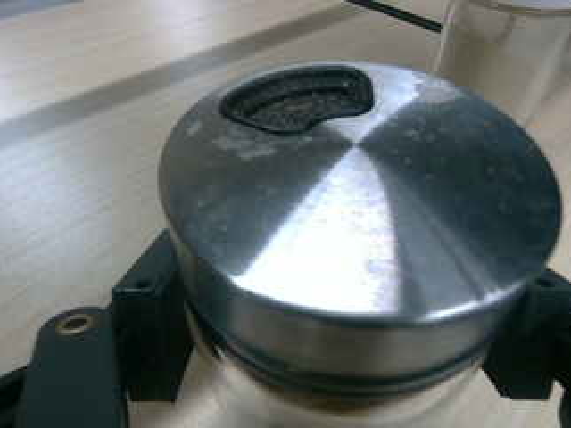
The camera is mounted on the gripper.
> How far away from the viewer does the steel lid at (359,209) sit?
It's about 0.058 m away.
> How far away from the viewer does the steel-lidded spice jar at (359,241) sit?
It's about 0.055 m away.
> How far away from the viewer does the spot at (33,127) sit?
It's about 0.284 m away.
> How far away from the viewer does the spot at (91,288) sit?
It's about 0.192 m away.
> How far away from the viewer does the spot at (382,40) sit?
It's about 0.389 m away.
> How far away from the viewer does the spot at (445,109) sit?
It's about 0.075 m away.
